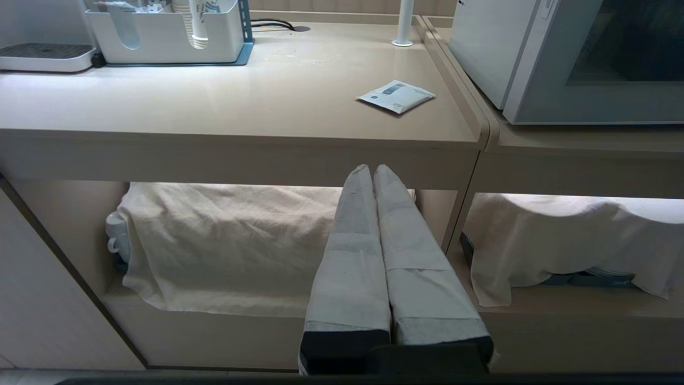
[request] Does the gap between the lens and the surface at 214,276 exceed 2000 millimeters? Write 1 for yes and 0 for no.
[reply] 0
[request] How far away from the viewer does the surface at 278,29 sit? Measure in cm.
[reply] 100.5 centimeters
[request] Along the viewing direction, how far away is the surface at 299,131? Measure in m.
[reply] 0.556 meters
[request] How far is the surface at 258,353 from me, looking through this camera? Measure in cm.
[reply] 104.4 centimeters
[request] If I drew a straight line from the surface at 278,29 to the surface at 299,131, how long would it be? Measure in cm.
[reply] 60.0 centimeters
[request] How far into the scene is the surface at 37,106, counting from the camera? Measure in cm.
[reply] 60.7 centimeters
